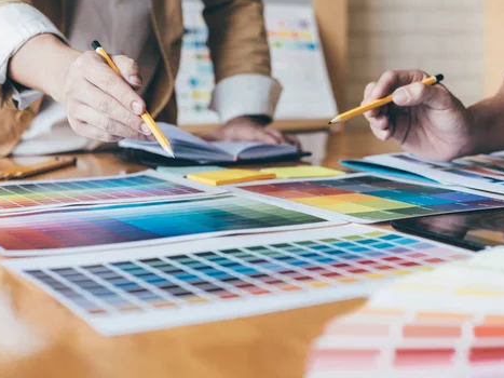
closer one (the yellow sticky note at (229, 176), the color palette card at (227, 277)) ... the color palette card
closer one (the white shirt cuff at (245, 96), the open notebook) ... the open notebook
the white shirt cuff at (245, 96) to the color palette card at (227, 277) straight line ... 0.85 m
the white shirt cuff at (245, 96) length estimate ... 0.11 m
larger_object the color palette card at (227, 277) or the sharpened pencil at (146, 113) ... the color palette card
